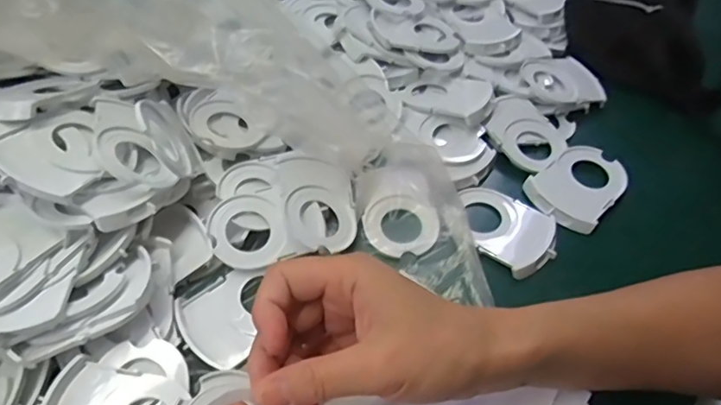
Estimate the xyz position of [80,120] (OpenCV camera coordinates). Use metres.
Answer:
(-0.179, -0.052, 0.347)

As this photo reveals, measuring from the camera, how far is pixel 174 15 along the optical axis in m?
0.335

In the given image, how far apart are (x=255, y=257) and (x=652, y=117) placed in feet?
1.147

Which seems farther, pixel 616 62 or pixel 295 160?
pixel 616 62

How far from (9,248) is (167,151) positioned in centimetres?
10.2

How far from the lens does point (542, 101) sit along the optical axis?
45.7cm

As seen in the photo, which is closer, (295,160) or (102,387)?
(102,387)

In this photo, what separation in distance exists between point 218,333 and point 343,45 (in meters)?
0.258

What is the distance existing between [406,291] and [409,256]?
114 mm

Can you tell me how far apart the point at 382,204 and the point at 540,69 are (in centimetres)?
20.0

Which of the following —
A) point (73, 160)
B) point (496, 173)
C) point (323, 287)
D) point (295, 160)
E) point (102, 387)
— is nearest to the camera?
point (323, 287)

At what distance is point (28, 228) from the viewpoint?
0.316 m

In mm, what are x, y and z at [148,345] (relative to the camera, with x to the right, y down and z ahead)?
(-123, 83, 310)

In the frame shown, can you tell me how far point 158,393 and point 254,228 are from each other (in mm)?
120

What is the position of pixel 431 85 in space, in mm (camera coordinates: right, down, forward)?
(60, -99, 464)

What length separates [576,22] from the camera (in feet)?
1.674

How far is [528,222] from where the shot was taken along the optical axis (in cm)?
39.2

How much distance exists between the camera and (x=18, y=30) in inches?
13.40

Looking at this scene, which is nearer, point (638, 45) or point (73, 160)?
point (73, 160)

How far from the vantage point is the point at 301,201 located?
36.8cm

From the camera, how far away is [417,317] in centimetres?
25.2

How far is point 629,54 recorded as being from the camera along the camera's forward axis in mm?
483

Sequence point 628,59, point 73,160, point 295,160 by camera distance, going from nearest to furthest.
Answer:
point 73,160
point 295,160
point 628,59
